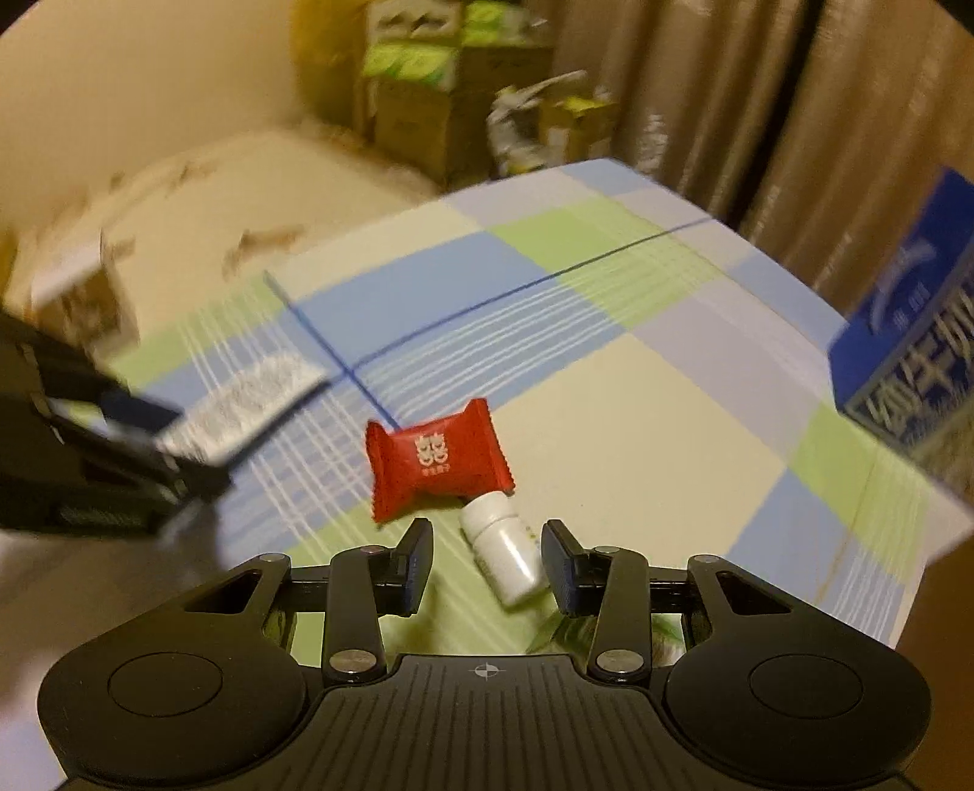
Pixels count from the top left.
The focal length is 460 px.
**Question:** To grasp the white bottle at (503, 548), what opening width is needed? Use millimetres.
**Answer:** 25 mm

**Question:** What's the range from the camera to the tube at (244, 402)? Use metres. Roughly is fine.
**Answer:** 0.21 m

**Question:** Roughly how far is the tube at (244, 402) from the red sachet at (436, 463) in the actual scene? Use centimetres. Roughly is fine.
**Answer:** 11 cm

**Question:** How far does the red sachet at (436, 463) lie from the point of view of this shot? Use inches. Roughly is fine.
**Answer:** 8 in

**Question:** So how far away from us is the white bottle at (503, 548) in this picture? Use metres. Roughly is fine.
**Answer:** 0.17 m

